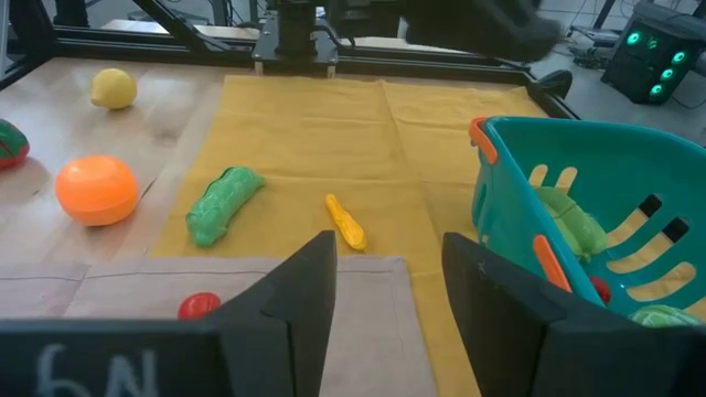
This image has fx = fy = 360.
The green cucumber near x=234, y=188 measures 2.8 cm across.
The distance between the lens and the red berry near x=202, y=302 is 22.1 cm.
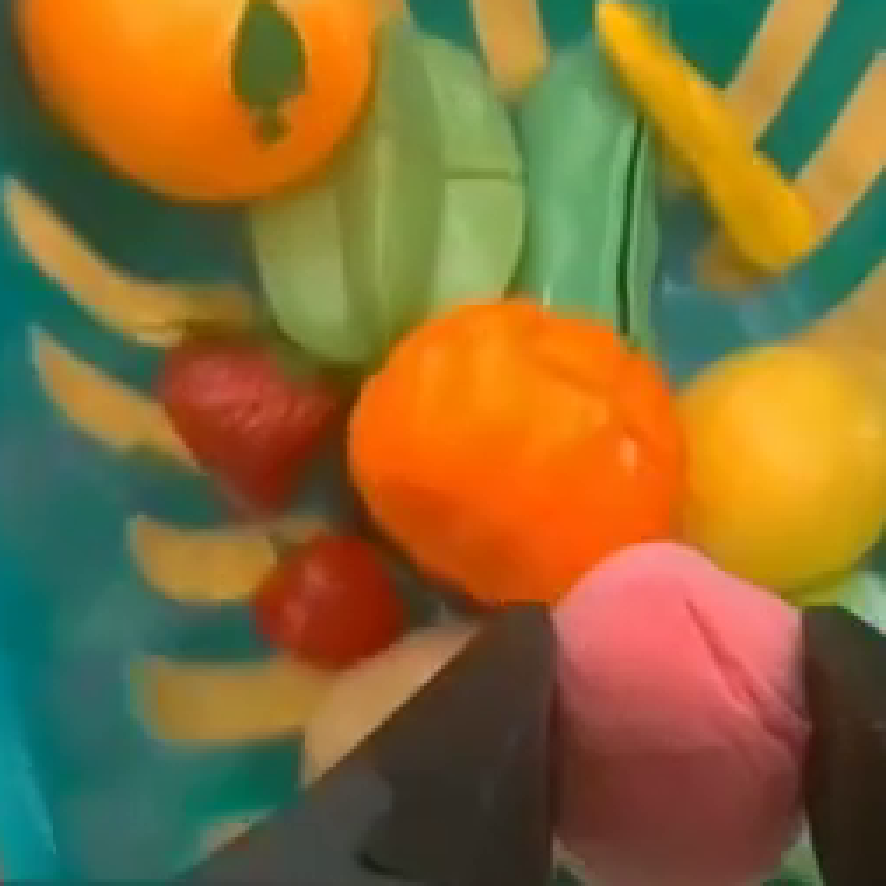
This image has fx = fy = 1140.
The strawberry near x=250, y=400 measures 3.0 cm across.
The distance between the lens and the strawberry near x=250, y=400 is 20.2 cm.
